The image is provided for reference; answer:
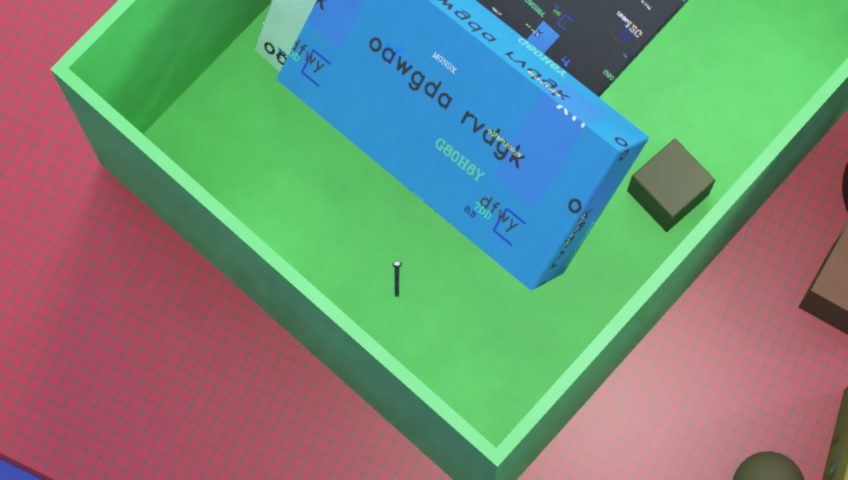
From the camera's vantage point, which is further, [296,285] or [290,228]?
[290,228]

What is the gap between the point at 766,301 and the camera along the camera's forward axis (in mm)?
1223

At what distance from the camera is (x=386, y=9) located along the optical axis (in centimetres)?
108.4

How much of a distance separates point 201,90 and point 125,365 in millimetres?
167

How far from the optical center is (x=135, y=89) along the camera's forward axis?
1.183 m

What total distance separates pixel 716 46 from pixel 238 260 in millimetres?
322

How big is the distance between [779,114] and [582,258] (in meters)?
0.144

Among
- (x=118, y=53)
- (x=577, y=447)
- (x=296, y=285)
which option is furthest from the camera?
(x=577, y=447)

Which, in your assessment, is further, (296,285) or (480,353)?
(480,353)

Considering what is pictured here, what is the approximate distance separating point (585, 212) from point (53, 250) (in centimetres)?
34.0

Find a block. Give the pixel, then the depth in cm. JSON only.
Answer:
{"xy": [670, 185], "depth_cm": 120.3}

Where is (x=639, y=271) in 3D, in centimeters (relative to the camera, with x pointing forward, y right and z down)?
(122.5, 12.3, 1.8)

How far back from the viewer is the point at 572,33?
1.103 meters

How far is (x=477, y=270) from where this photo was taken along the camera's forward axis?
1.226 metres

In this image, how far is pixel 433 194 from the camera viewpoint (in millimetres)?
1096

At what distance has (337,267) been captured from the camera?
1226 millimetres

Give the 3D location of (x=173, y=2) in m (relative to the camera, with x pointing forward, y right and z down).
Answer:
(1.135, -0.132, -0.125)

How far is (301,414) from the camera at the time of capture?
3.964 feet
